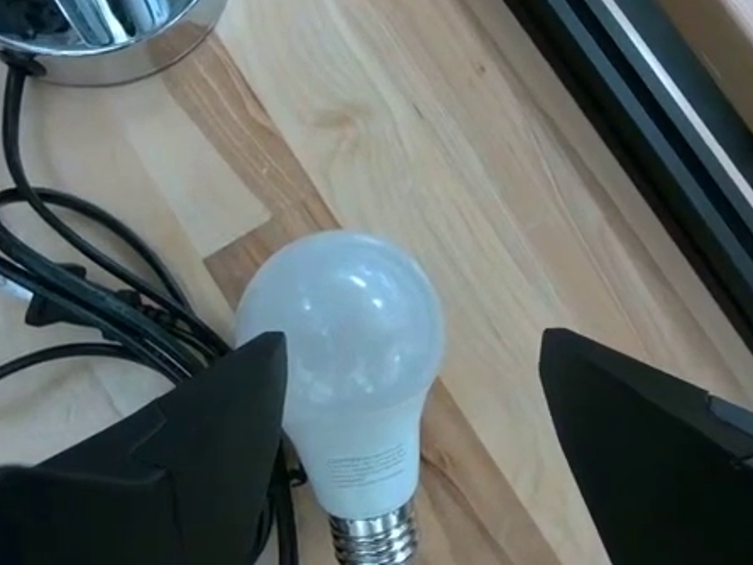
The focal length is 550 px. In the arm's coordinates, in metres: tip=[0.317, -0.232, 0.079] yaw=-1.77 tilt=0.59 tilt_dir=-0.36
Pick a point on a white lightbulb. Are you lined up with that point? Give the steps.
White lightbulb: at (340, 359)
Going straight down, the gripper lands at: (405, 357)
Gap right in the picture ≈ -0.016 m
Gap up in the picture ≈ 0.000 m
Picture right, in the arm's axes = (cos(yaw), sin(yaw)) = (cos(-1.77), sin(-1.77)) = (-0.198, -0.980)
Picture up, in the arm's axes = (-sin(yaw), cos(yaw)) = (0.980, -0.198)
Move = gap right × picture right + gap up × picture up = -0.016 × (-0.198, -0.980) + 0.000 × (0.980, -0.198) = (0.003, 0.016) m
New position = tip + move = (0.317, -0.232) + (0.003, 0.016) = (0.320, -0.216) m
Distance to move = √(0.003² + 0.016²) = 0.016 m
Lined up (within 0.02 m)? 0.016 < 0.02, so yes
